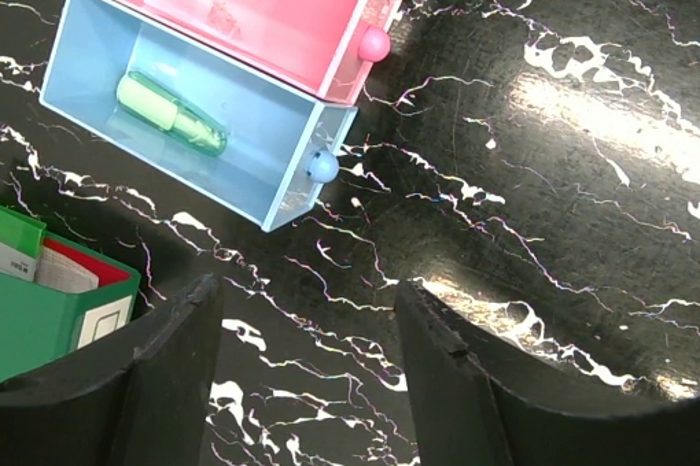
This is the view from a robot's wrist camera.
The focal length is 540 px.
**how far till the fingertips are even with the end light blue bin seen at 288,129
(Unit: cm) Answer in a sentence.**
Moving straight along its axis, the tool tip reaches the level of the end light blue bin seen at 288,129 after 19 centimetres.

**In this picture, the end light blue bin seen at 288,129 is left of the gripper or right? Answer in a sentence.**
Relative to the gripper, the end light blue bin seen at 288,129 is on the left.

